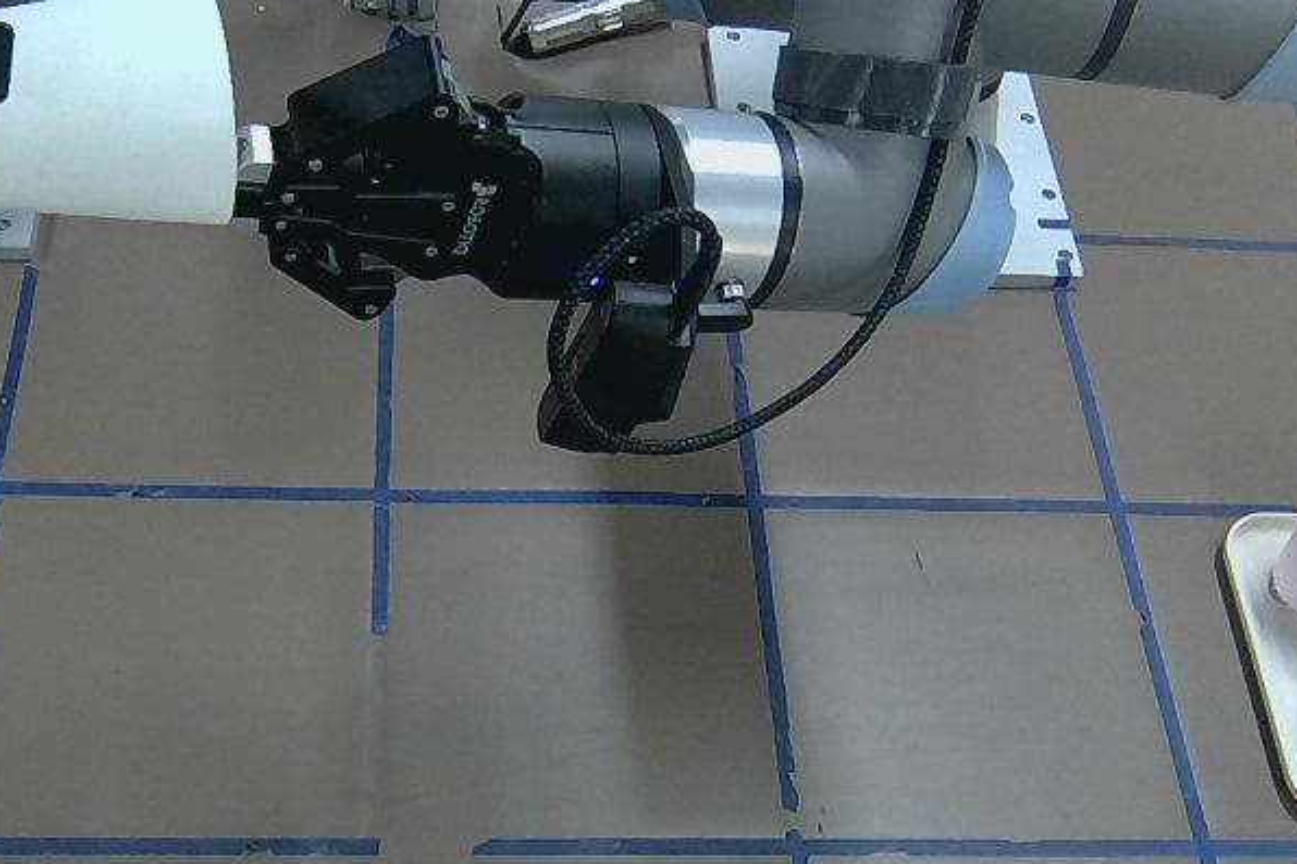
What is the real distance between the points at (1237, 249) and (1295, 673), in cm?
35.1
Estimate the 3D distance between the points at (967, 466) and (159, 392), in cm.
53.4
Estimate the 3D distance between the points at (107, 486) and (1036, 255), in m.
0.67
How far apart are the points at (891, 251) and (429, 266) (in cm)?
18.0
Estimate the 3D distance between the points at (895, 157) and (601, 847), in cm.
42.5
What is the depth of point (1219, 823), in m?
0.88
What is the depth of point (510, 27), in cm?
117.1
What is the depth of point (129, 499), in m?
0.95
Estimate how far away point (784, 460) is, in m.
1.00
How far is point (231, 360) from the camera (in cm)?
102.0
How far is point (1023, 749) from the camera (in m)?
0.90
